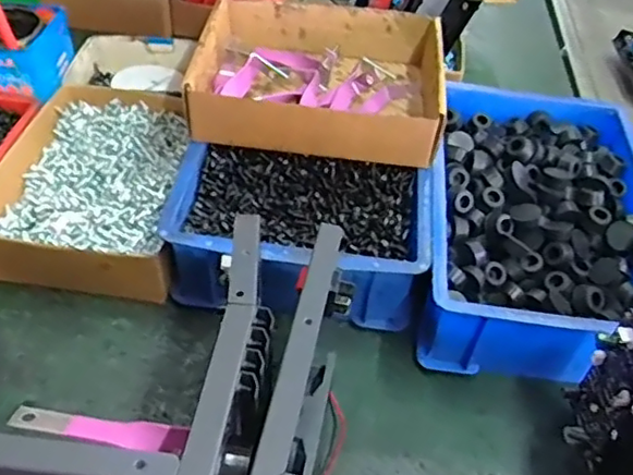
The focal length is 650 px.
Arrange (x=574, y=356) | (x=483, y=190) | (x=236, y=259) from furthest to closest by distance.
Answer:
1. (x=483, y=190)
2. (x=574, y=356)
3. (x=236, y=259)

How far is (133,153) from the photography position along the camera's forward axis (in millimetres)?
634

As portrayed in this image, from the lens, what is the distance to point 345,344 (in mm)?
525

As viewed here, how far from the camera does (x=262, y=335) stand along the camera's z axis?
0.35 meters

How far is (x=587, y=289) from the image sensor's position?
1.710 ft

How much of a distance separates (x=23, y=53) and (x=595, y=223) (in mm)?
542

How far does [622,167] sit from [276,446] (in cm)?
46.0

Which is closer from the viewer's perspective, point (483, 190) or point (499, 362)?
point (499, 362)

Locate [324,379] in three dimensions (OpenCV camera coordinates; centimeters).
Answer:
(0.4, 7.9, 36.2)

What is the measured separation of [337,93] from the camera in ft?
2.00

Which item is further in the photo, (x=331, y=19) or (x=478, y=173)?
(x=331, y=19)

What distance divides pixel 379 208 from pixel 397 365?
13.1 centimetres

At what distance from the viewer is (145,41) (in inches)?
29.55

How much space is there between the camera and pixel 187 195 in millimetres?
525

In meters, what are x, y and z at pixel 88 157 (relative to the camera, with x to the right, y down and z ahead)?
(-0.214, -0.075, 0.622)

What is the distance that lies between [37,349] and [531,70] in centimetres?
75.9

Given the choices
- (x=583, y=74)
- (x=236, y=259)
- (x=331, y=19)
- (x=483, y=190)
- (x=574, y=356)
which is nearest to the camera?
(x=236, y=259)

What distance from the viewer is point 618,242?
568 mm

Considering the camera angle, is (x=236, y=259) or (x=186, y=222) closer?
(x=236, y=259)

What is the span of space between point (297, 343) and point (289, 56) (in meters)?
0.41

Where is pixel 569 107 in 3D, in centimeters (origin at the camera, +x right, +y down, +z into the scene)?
(26.6, -13.7, 67.5)

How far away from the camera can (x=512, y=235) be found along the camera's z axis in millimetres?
564

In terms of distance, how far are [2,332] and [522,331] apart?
39.1cm
